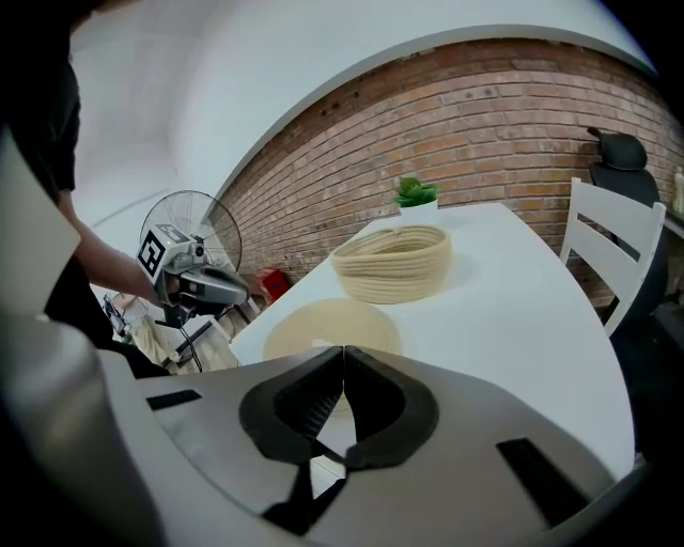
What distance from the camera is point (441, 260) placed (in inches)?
8.41

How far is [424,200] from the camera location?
38.6 centimetres

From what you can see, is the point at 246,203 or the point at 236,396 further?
the point at 246,203

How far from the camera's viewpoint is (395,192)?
72.3cm

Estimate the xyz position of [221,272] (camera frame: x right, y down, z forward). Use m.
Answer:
(-0.203, 0.006, 0.234)

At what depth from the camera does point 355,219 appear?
0.911 m

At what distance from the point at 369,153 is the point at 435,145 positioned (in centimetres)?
30.4

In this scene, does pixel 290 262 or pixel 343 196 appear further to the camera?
pixel 290 262

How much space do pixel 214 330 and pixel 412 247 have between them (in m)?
2.946

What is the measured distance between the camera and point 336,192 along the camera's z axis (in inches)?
34.64

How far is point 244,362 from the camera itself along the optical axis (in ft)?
0.791

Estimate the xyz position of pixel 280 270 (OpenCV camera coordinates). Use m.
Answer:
(-0.664, 0.017, 1.658)

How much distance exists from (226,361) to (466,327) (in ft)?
6.852

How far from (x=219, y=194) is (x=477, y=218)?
82.31 inches

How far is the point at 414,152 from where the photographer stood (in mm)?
583

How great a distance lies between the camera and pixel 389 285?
25.4 cm

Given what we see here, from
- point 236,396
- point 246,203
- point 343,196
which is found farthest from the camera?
point 246,203

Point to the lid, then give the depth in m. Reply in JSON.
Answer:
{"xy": [331, 327], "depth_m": 0.248}
